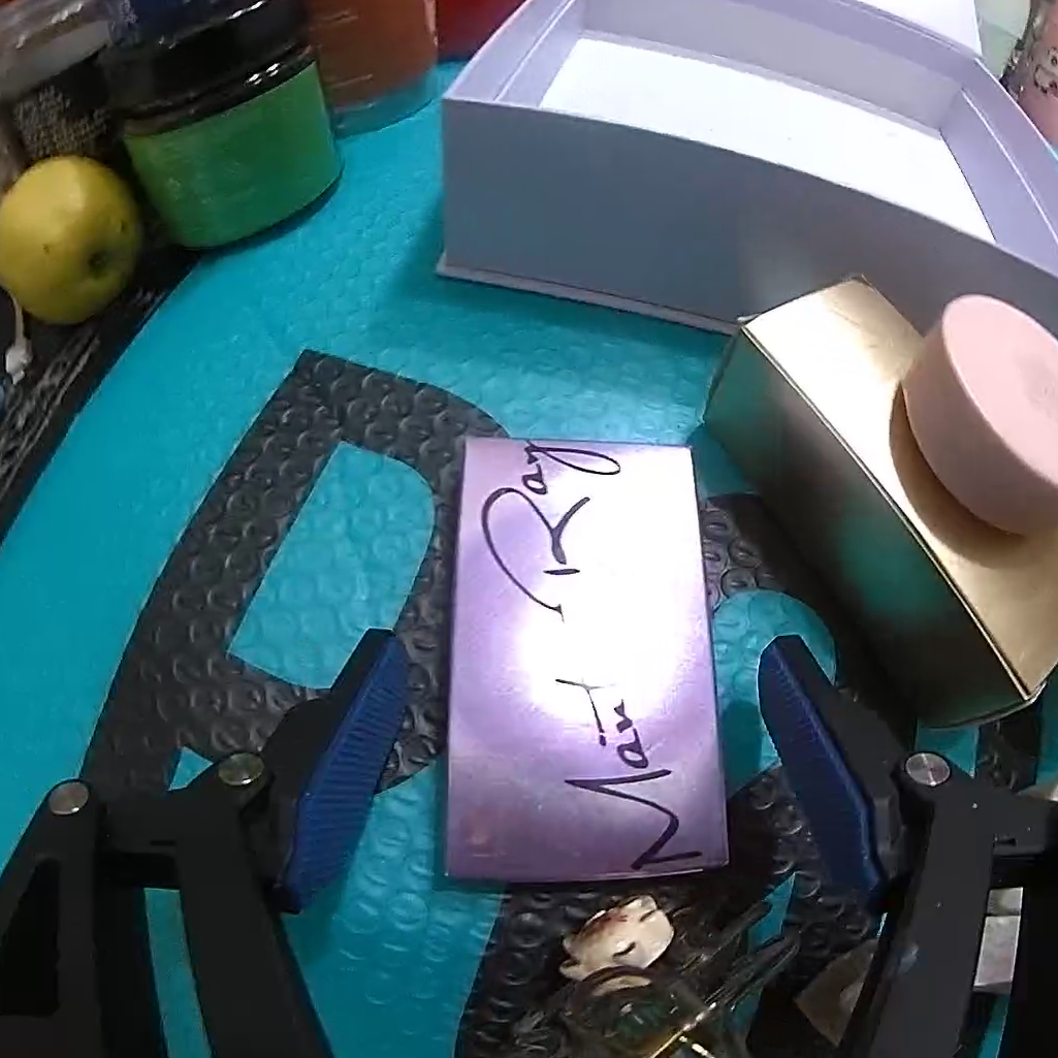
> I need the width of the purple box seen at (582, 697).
Looks like 49 mm.
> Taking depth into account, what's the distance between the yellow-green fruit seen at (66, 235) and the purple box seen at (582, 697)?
191 mm or so.
